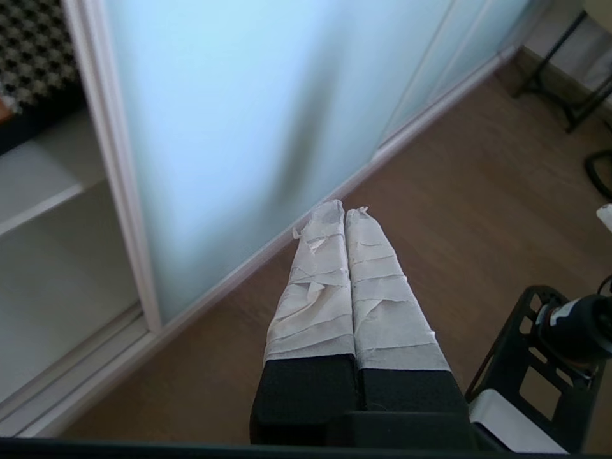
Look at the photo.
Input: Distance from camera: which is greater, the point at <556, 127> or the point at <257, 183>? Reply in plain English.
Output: Farther: the point at <556, 127>
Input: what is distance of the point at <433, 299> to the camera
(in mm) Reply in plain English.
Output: The point at <433, 299> sits about 1291 mm away.
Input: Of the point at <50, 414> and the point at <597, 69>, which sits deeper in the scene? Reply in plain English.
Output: Probably the point at <597, 69>.
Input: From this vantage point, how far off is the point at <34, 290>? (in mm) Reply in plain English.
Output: 925 mm from the camera.
